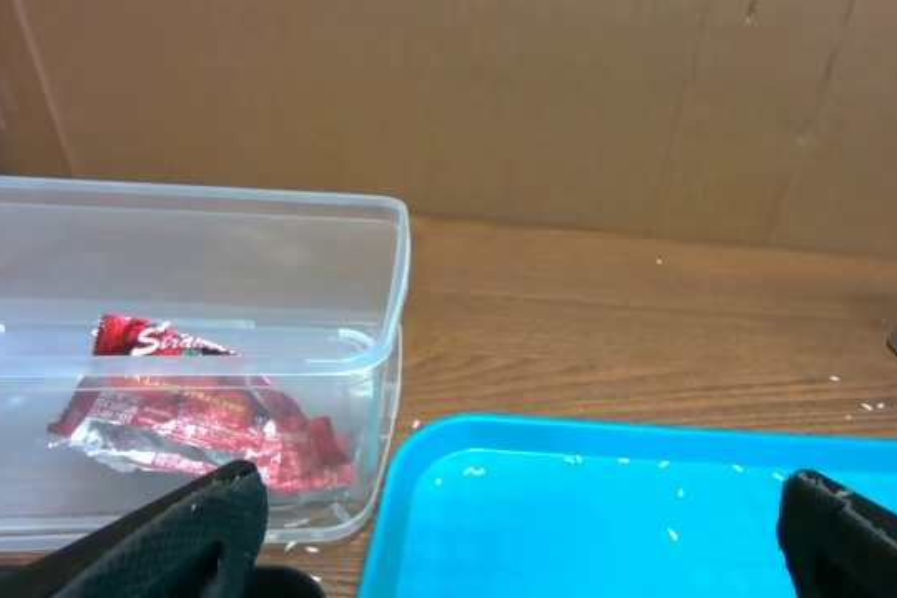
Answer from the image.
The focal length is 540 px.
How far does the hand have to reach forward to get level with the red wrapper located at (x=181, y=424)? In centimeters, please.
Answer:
10.4 cm
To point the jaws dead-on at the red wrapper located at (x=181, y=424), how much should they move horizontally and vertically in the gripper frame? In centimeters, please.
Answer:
Left by 14.1 cm; down by 7.0 cm
